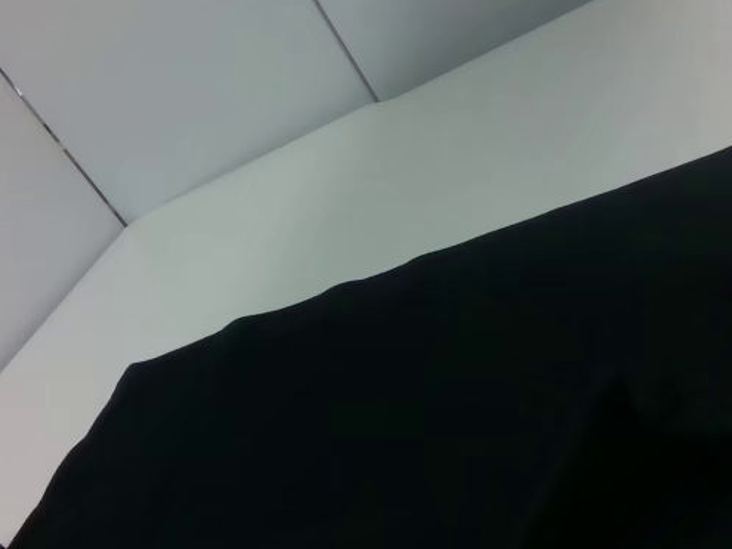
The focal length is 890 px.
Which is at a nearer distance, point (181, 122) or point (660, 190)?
point (660, 190)

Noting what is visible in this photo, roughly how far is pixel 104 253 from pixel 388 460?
31.37 inches

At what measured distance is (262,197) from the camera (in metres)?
0.950

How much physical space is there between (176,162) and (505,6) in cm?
44.8

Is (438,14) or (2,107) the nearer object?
(438,14)

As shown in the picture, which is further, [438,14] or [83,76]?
[83,76]

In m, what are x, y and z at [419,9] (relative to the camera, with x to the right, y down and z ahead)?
(0.054, -0.271, 0.913)

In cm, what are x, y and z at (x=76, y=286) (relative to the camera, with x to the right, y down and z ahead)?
(-35.8, 1.5, 110.2)

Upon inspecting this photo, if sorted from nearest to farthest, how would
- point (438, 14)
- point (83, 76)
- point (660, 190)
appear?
point (660, 190) → point (438, 14) → point (83, 76)

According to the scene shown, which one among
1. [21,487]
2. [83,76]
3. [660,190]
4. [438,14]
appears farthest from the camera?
[83,76]

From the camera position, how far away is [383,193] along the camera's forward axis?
765 mm

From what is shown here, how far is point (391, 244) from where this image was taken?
0.671m

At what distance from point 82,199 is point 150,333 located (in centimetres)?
39.6

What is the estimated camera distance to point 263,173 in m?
1.015

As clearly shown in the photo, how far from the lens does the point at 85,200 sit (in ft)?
3.741

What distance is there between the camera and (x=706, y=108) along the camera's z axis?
0.569 meters

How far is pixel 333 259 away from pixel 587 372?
0.330 metres

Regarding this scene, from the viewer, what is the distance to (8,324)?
1017 millimetres

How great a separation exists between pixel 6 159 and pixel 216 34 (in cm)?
30.2

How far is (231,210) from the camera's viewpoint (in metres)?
0.975

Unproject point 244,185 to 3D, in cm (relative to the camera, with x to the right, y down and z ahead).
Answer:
(-14.0, -10.2, 102.4)

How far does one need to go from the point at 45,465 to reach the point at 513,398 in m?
0.442

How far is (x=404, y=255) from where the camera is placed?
64.4 centimetres
